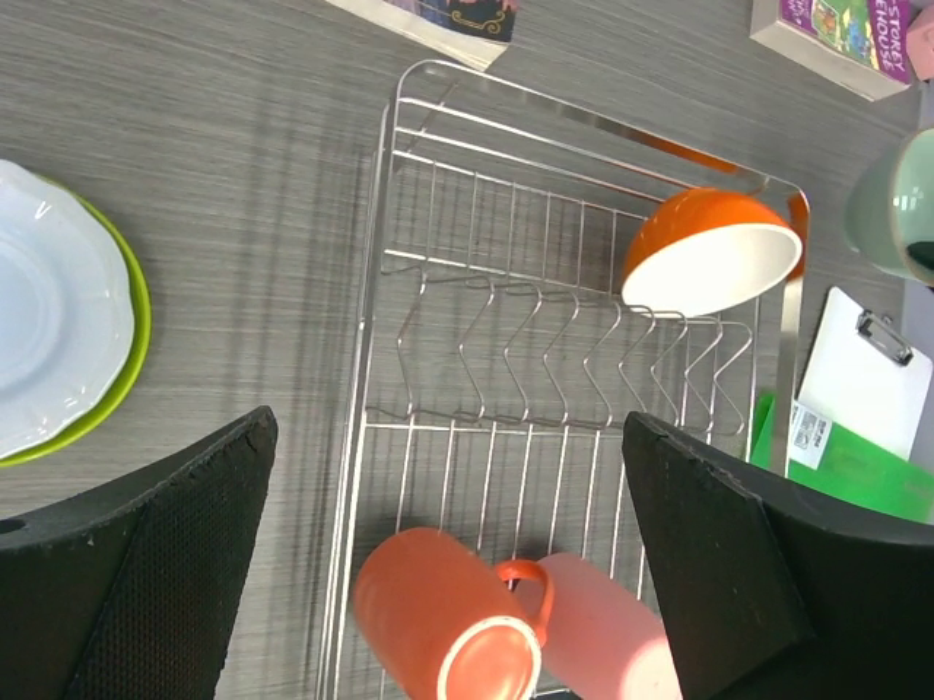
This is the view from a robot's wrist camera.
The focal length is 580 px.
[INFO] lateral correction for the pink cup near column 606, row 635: right
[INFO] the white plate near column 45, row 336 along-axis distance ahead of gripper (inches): 4
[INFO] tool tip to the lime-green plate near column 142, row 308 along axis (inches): 5
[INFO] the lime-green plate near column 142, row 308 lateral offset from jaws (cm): left: 17
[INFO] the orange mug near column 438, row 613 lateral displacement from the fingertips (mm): left: 11
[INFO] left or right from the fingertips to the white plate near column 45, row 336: left
